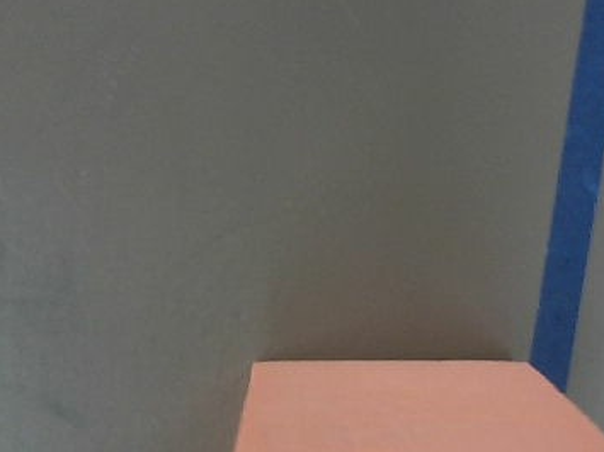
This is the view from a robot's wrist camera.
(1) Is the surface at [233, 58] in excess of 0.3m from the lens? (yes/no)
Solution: No
